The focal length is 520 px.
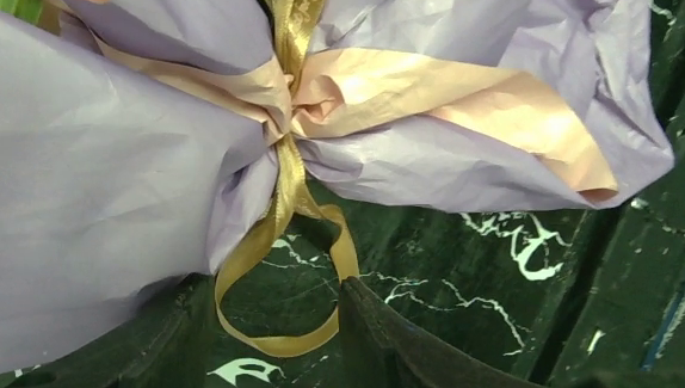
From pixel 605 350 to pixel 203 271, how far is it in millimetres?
259

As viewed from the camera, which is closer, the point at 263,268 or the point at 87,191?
the point at 87,191

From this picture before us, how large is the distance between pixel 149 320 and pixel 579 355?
0.862ft

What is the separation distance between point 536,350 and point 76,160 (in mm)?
252

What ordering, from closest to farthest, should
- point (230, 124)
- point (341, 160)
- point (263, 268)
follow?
1. point (230, 124)
2. point (341, 160)
3. point (263, 268)

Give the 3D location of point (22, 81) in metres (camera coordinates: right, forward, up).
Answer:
(-0.053, 0.081, 0.019)

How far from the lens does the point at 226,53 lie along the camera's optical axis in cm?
11.4

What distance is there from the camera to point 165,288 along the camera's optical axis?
118 mm

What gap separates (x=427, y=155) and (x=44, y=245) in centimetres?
10.8

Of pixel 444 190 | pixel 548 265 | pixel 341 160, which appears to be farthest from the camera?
pixel 548 265

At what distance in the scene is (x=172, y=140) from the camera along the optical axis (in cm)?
10.5

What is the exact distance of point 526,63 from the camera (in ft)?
0.69

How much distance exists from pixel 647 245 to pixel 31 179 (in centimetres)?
30.8

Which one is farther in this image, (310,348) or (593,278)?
(593,278)

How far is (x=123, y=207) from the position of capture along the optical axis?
0.10m

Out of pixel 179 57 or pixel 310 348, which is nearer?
pixel 179 57

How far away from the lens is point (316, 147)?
14.8 centimetres

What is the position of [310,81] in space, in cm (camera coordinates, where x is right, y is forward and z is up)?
(-0.9, 14.0, 3.0)

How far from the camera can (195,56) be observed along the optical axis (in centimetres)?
11.3

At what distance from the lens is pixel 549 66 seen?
0.711ft

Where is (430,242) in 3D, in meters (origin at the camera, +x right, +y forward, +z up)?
(0.038, 0.236, -0.022)

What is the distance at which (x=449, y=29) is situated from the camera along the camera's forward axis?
5.66 inches

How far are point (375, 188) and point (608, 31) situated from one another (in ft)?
0.49
